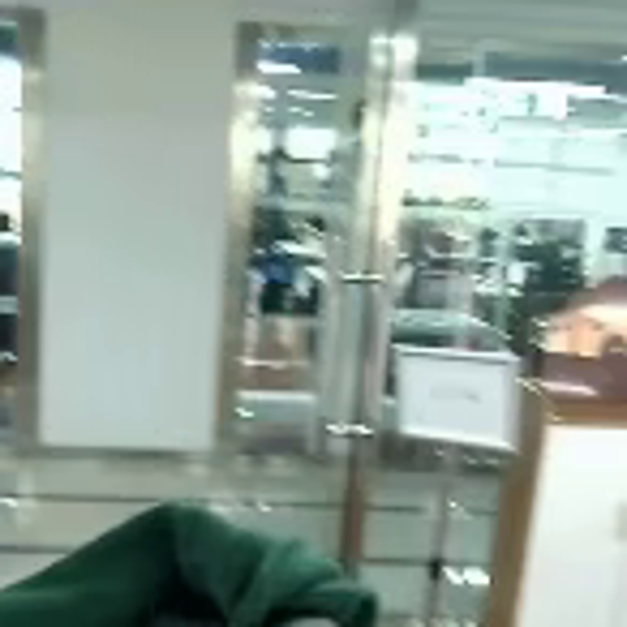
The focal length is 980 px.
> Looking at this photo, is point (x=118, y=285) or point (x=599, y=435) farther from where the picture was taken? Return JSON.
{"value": "point (x=118, y=285)"}
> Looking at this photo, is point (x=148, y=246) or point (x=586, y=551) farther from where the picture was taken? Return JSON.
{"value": "point (x=148, y=246)"}
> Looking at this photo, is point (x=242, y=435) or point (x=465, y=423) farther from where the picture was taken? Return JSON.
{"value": "point (x=242, y=435)"}
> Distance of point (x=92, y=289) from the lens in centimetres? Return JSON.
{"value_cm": 241}
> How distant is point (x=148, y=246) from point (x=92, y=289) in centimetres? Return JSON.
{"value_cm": 17}
